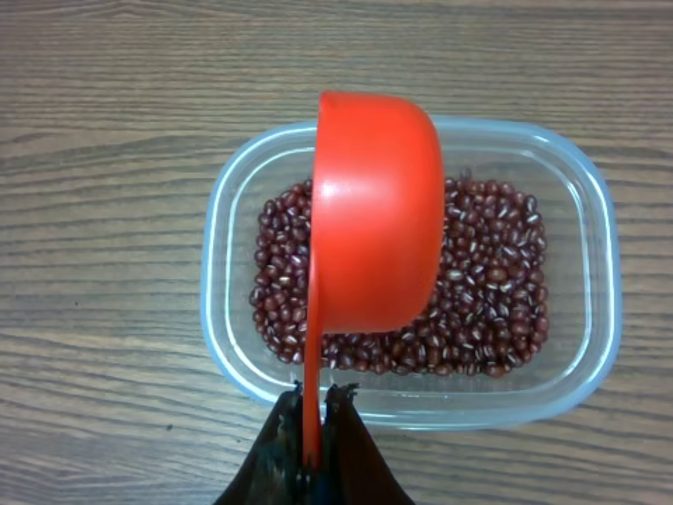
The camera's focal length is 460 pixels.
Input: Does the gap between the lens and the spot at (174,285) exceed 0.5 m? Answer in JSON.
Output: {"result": false}
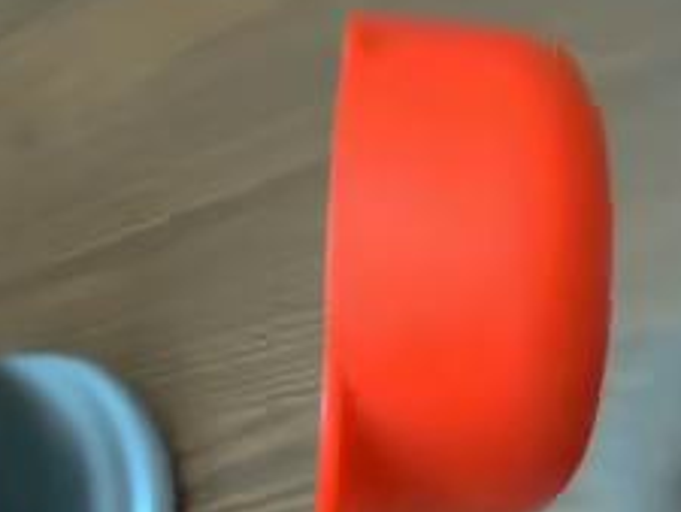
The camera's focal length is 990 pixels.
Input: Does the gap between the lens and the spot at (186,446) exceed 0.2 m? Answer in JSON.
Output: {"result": true}
